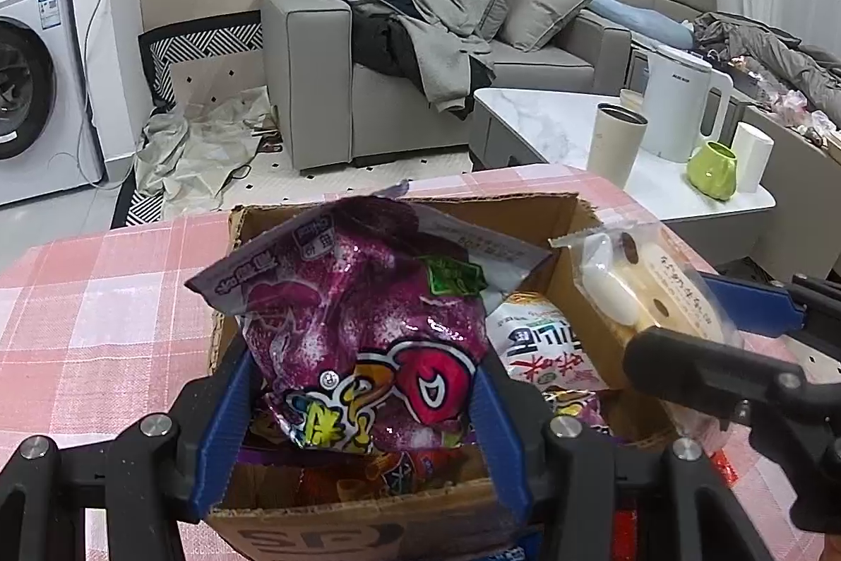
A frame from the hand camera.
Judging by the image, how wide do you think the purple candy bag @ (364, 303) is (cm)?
6.4
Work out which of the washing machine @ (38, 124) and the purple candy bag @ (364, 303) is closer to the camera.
purple candy bag
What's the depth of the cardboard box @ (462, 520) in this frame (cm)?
11.3
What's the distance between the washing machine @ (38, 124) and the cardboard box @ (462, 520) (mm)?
1515
